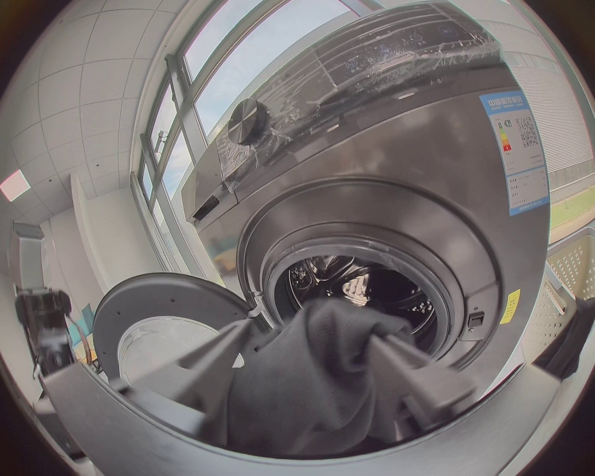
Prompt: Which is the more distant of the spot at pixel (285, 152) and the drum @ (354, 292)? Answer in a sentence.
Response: For the spot at pixel (285, 152) versus the drum @ (354, 292), the deeper object is the drum @ (354, 292).

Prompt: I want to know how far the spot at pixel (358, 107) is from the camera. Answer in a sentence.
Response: Judging by eye, the spot at pixel (358, 107) is 0.111 m from the camera.

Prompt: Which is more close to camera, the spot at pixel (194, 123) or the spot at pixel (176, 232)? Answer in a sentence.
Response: Of the spot at pixel (194, 123) and the spot at pixel (176, 232), nearest the camera position is the spot at pixel (194, 123).

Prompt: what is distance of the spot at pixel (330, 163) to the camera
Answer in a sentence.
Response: The distance from the camera to the spot at pixel (330, 163) is 0.148 m.

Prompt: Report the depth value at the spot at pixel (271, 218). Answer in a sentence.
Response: From the lens, the spot at pixel (271, 218) is about 0.221 m away.

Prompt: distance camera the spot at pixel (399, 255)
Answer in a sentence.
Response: In camera coordinates, the spot at pixel (399, 255) has a depth of 0.152 m.

